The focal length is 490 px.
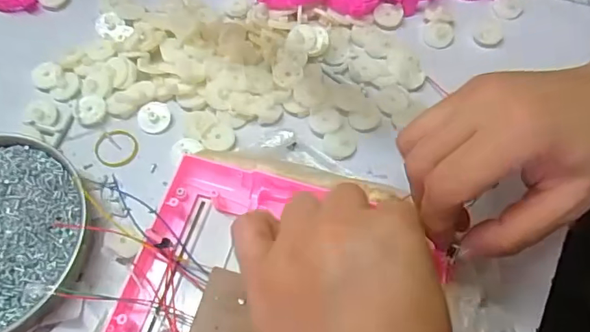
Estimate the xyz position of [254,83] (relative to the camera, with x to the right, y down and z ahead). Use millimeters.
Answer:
(-30, -60, 361)

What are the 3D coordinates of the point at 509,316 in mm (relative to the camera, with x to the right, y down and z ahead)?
(128, 90, 297)

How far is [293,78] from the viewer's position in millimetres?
364

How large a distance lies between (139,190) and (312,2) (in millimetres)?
195

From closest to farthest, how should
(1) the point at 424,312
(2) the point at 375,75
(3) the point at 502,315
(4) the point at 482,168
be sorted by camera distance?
(1) the point at 424,312
(4) the point at 482,168
(3) the point at 502,315
(2) the point at 375,75

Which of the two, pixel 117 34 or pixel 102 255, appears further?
pixel 117 34

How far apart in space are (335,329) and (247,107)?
20.6 cm

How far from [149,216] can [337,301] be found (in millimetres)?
178

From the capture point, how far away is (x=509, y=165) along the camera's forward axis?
0.212m

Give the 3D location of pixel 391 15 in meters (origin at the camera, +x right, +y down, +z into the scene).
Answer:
(0.078, -0.122, 0.403)

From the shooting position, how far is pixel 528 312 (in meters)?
0.297

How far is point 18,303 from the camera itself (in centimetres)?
28.9

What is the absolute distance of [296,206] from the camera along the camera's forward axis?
239 mm

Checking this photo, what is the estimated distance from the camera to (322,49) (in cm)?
37.6

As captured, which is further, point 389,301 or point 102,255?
point 102,255

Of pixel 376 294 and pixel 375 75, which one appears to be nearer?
pixel 376 294

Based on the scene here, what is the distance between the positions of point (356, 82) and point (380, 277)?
215 mm

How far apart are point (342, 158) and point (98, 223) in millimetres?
168

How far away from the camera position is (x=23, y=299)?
290mm

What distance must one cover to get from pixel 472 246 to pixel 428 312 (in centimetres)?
7.2

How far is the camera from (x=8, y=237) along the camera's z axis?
1.001 feet

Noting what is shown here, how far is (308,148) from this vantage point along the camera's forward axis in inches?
13.72

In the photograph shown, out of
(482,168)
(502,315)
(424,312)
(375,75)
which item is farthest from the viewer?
(375,75)
